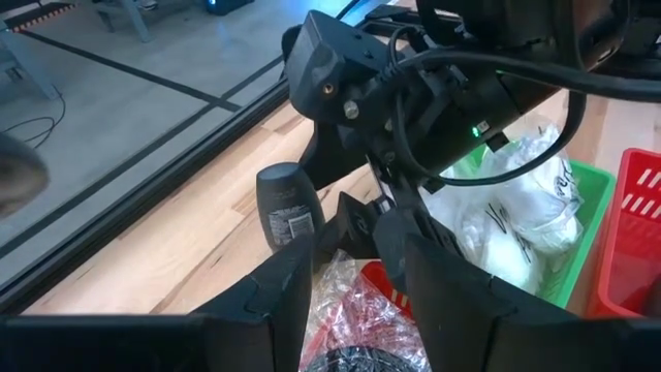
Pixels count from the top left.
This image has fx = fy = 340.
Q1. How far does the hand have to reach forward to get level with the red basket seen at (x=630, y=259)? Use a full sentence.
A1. In the pointing direction, the distance still to close between the jaws and the red basket seen at (x=630, y=259) is 125 millimetres.

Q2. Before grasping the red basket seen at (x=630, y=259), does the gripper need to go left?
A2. No.

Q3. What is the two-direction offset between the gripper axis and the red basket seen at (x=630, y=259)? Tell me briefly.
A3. You'd move 218 millimetres right and 83 millimetres down.

